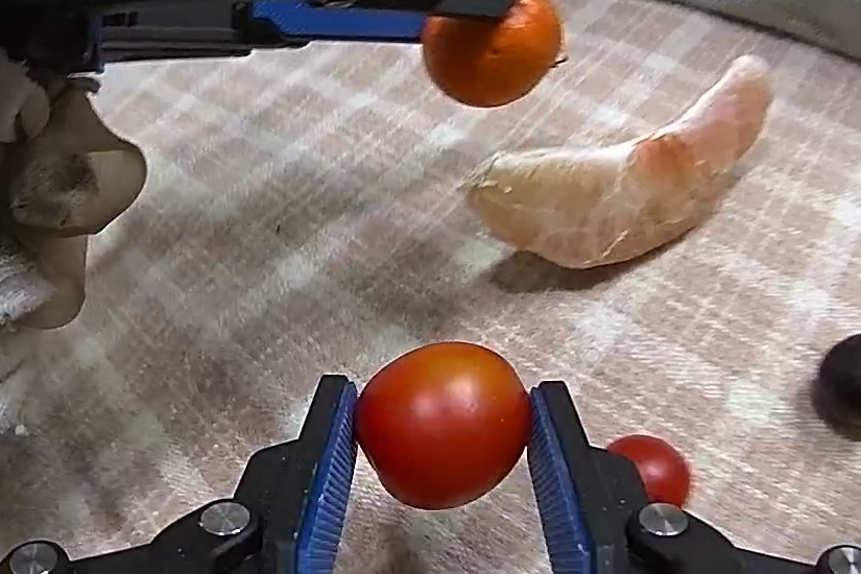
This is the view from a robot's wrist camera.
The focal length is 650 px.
Reading the image from right to left, which do you come to first, the dark small fruit at x=857, y=374 or the red tomato at x=445, y=415? The dark small fruit.
Does nudging the red tomato at x=445, y=415 toward the left edge of the picture mean closing in on the dark small fruit at x=857, y=374 sideways? No.
